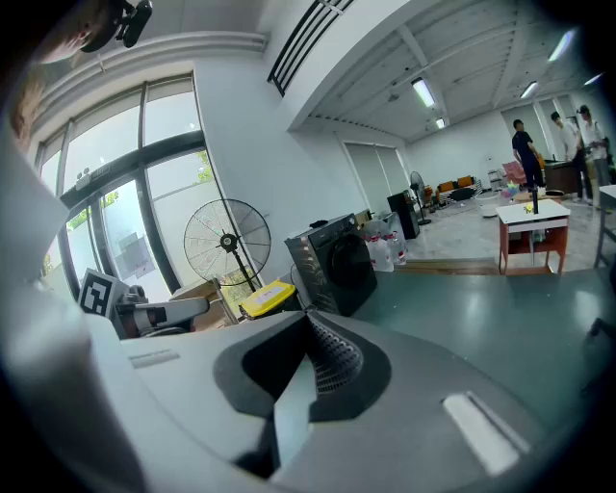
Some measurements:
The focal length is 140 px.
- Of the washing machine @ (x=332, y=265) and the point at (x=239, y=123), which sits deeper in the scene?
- The point at (x=239, y=123) is the more distant one.
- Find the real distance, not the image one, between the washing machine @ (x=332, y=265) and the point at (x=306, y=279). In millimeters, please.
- About 434 millimeters apart.
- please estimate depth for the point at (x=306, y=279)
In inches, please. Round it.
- 58 inches.
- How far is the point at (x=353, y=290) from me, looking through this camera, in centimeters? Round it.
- 129 centimeters, roughly.
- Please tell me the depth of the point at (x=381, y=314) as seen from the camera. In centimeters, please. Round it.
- That's 110 centimeters.
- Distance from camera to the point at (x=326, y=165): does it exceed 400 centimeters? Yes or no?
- no
